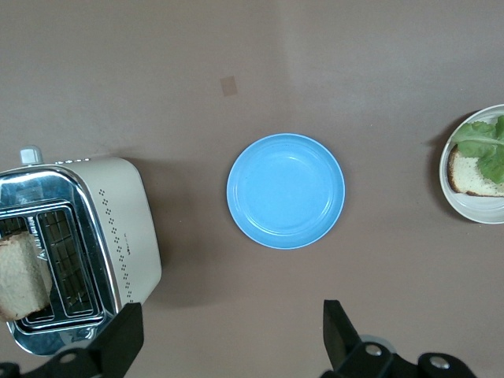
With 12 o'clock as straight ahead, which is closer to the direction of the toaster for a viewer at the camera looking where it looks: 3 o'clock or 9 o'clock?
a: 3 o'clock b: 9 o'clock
b
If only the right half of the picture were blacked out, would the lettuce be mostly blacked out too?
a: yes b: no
a
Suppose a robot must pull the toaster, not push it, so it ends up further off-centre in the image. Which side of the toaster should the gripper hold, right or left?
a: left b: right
a
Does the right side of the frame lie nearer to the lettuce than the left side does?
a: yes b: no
a
